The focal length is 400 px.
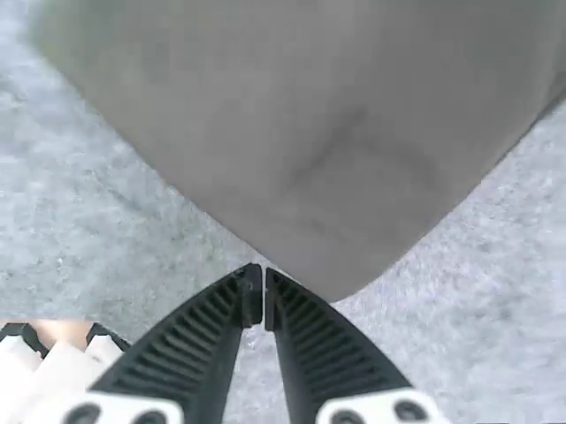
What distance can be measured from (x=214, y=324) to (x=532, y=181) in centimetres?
20.9

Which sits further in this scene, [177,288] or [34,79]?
[177,288]

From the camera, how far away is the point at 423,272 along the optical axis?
0.813ft

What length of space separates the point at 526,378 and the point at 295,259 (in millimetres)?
229

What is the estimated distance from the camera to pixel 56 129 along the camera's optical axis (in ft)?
0.673

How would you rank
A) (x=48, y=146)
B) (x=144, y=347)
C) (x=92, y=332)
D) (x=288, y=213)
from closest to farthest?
(x=144, y=347) < (x=288, y=213) < (x=48, y=146) < (x=92, y=332)

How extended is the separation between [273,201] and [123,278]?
0.427 feet

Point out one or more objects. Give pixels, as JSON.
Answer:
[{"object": "dark shirt", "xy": [292, 132]}]

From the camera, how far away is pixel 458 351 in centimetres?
27.2

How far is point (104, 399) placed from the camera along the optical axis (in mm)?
74

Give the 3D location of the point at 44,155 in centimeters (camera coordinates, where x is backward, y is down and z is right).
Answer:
(-21.0, -2.8, -12.3)

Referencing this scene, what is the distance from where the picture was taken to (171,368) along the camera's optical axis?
0.284ft

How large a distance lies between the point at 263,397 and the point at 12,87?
0.240 m

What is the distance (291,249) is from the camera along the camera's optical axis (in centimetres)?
16.6

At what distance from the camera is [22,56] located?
19.1 centimetres

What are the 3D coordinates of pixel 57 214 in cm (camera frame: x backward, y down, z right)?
(-22.4, 0.3, -12.3)

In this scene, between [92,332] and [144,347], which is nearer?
[144,347]

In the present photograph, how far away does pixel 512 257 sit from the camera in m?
0.247
